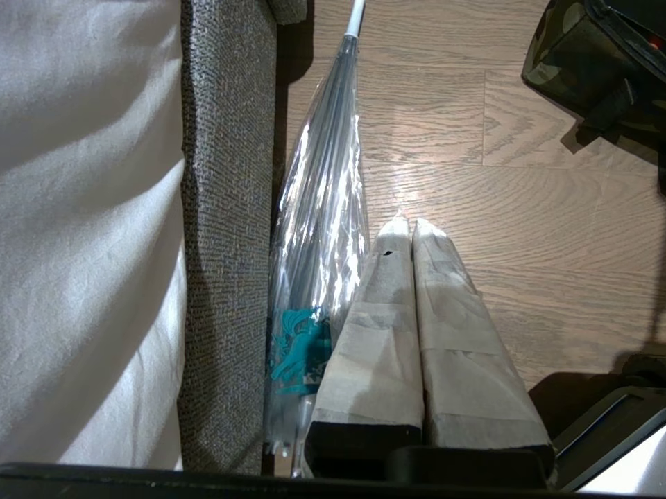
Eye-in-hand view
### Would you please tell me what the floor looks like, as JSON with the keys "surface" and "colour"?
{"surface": "wood-look floor", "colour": "light brown"}

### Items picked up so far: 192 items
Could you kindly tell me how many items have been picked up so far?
192 items

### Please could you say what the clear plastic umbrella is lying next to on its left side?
The clear umbrella is lying on the floor next to a grey woven-fabric piece of furniture.

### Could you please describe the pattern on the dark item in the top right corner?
It has a camouflage pattern in dark, greenish and brownish tones.

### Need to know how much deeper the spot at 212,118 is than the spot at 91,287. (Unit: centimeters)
12.3 cm

